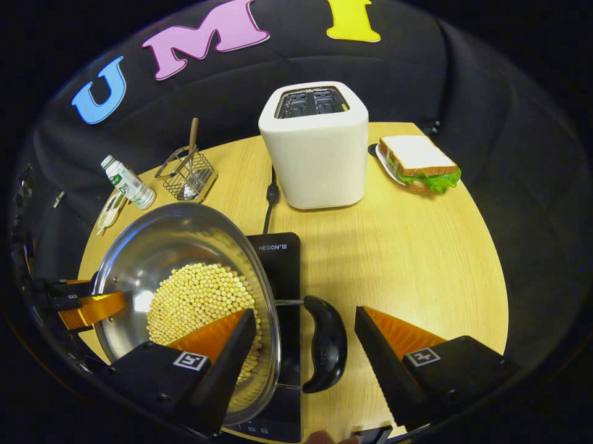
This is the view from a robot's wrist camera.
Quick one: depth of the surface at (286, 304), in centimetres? 17.8
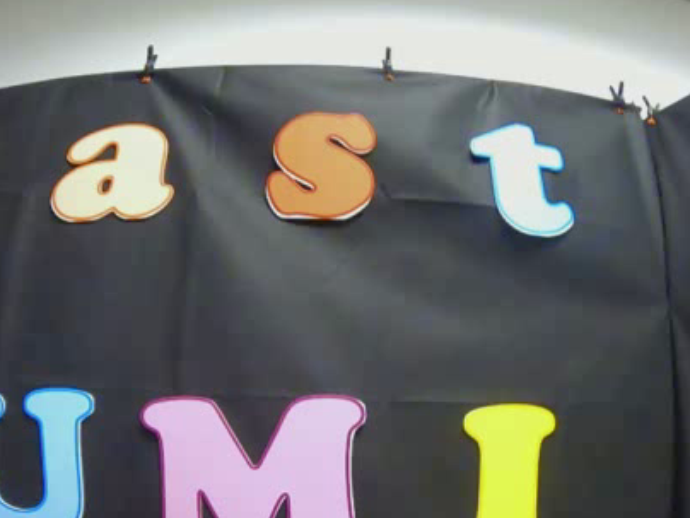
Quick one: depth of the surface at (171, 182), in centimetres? 104.7
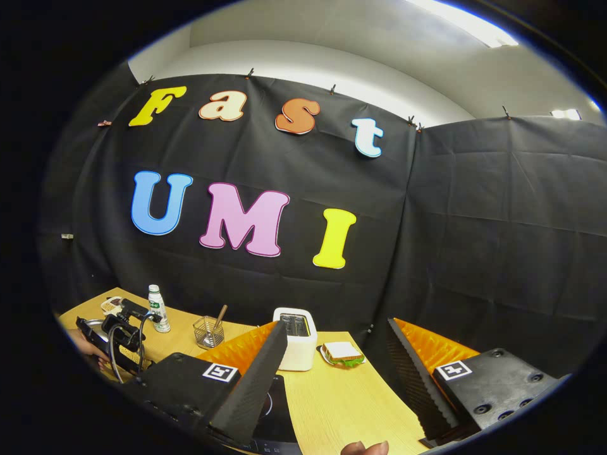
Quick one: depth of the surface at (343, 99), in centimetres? 99.3
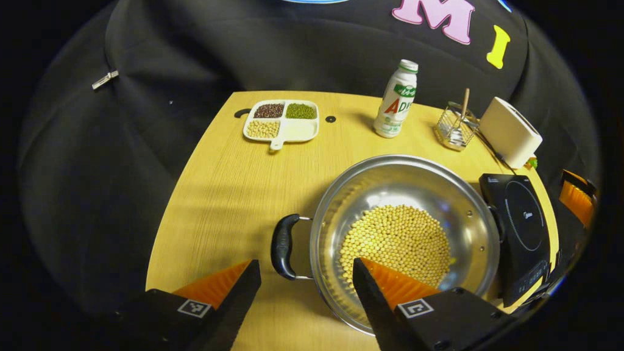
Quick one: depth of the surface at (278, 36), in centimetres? 41.7
